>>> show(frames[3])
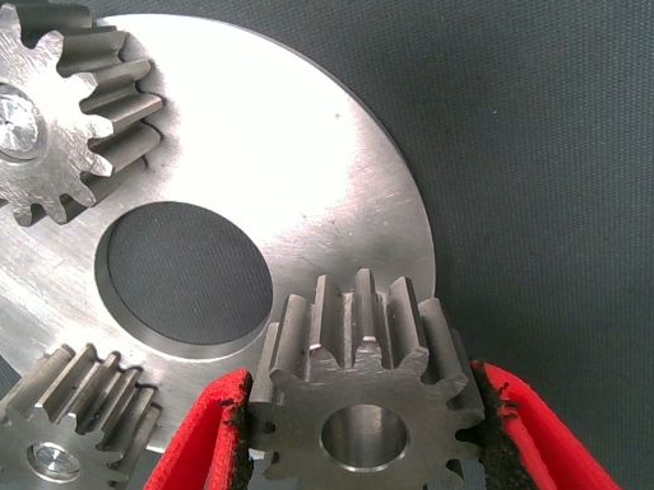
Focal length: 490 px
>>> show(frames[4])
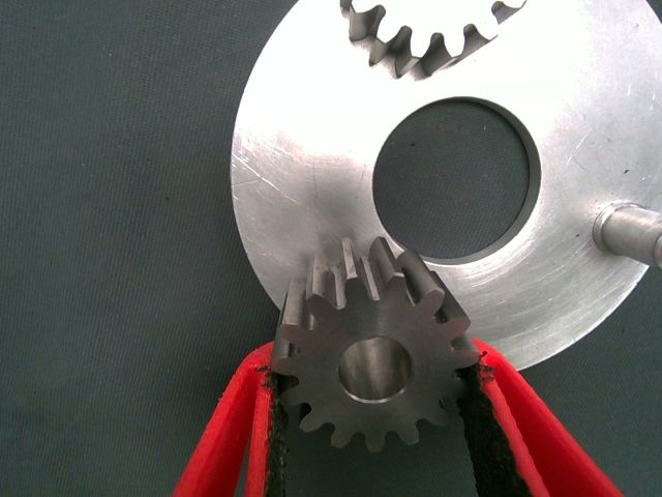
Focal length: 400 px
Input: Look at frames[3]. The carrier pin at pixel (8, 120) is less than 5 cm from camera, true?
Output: no
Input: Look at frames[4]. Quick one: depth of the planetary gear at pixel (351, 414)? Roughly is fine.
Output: 8 cm
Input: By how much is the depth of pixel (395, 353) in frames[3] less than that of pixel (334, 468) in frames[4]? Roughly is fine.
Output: 6 cm
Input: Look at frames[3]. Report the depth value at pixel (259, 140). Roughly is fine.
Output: 10 cm
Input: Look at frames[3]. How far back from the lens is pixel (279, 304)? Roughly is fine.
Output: 12 cm
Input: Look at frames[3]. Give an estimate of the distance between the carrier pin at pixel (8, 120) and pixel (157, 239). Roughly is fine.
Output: 5 cm
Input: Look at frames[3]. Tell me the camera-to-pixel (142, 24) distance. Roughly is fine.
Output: 10 cm
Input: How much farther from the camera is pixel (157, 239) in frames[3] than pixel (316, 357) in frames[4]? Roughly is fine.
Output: 4 cm
